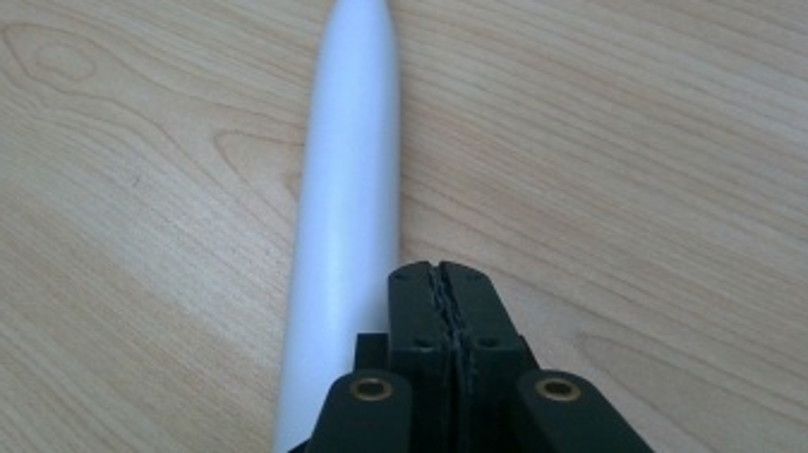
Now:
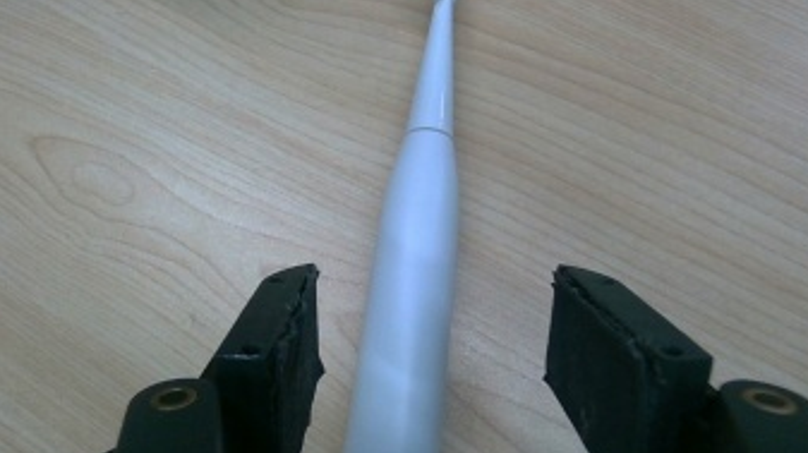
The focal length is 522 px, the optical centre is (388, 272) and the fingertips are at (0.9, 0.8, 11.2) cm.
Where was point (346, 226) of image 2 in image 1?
[301, 95]
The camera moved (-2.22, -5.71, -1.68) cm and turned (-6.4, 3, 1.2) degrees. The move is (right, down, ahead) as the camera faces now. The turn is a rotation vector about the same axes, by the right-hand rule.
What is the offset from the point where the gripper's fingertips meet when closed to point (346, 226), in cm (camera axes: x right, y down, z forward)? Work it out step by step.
In image 1: (301, 95)
Lens distortion: small
Without the rotation = (301, 95) rotated by (6.4, -3, -1.2) degrees = (263, 27)
Parallax in y = 27 − 226 = -199 px
Pixels from centre = 27 − 272 = -245 px
Depth = (focal length × move down − pixels from centre × move ahead) ÷ parallax = (522 × (-5.71) − (-245) × (-1.68)) ÷ (-199) = (-2980.62 − 411.6) ÷ (-199) = -3392.22 ÷ (-199) = 17.0 cm
Right of the camera = (x − centre x) × depth ÷ focal length = (346 − 388) × 17.0 ÷ 522 = -1.4 cm
Down from the camera = (y − centre y) × depth ÷ focal length = (226 − 272) × 17.0 ÷ 522 = -1.5 cm
Offset = (right, down, depth) − fingertips = (-1.4, -1.5, 17.0) − (0.9, 0.8, 11.2) = (-2.3, -2.3, 5.8) cm
Would closing now pinch that exact spot? no
